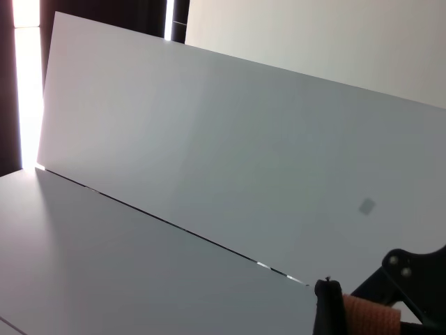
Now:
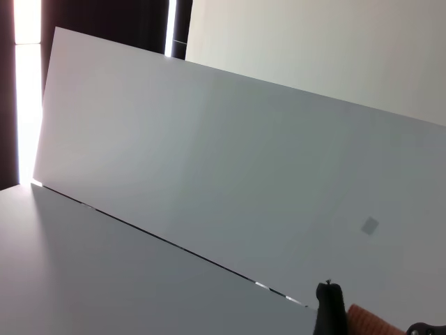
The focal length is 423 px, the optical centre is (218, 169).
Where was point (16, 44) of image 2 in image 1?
[15, 27]
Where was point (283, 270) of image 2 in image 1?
[284, 250]
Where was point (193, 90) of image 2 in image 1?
[193, 74]
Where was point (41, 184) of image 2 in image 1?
[44, 168]
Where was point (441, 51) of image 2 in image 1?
[443, 30]
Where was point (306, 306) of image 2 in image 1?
[307, 285]
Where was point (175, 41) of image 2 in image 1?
[175, 22]
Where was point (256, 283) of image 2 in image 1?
[257, 263]
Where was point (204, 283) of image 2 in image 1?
[206, 263]
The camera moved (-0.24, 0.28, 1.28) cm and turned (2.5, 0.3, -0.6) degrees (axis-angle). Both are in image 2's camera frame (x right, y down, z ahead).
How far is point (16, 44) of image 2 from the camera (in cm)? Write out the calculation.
Same point in image 1: (15, 27)
Lens distortion: small
Corrected for the turn = (15, 27) rotated by (-2.5, -0.3, 0.6) degrees = (16, 45)
Parallax in y = 45 - 44 = 1 px, too small to triangulate
Depth by eye ≈ 219.5 cm
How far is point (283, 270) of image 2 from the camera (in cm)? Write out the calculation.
Same point in image 1: (284, 250)
Lens distortion: small
Corrected for the turn = (284, 250) rotated by (-2.5, -0.3, 0.6) degrees = (281, 270)
Parallax in x = 281 - 283 = -2 px, too small to triangulate
Depth by eye ≈ 79.4 cm
